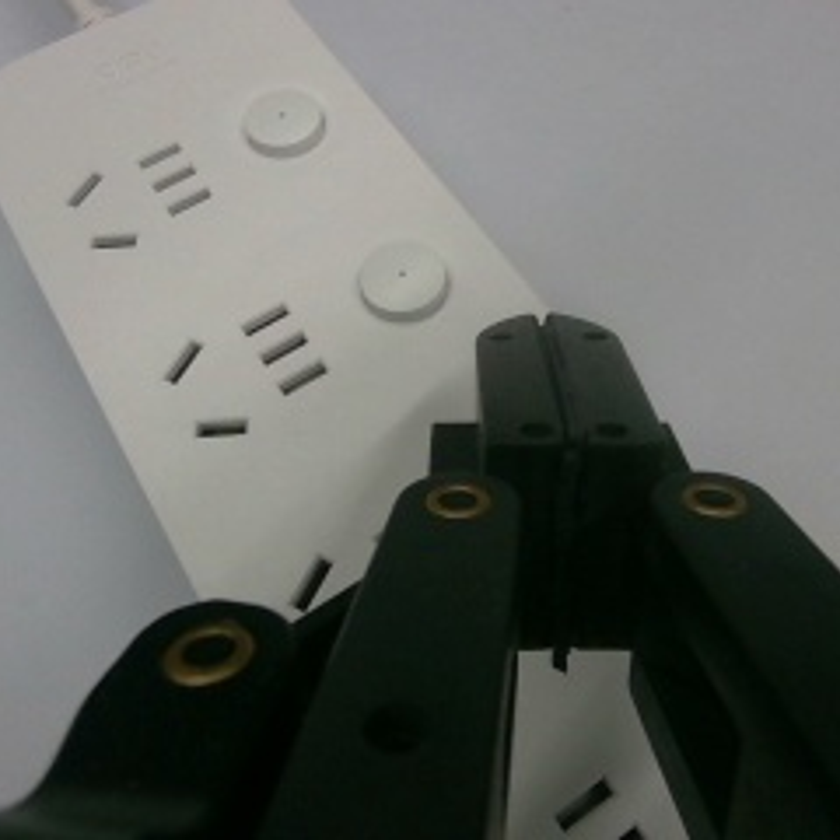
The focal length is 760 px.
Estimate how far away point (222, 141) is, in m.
0.137
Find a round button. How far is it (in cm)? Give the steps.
Pixel: (404, 271)
Endpoints: (358, 281), (446, 281)
Size in the image = 446 - 358 = 88 px
Real size ≈ 1.4 cm
Distance from the camera = focal length · real size / size in the image = 760 · 1.4 / 88 = 12.1 cm
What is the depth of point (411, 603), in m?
0.062
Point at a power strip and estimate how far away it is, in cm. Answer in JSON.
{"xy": [274, 278], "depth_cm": 12.4}
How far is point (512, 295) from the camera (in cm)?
12.2
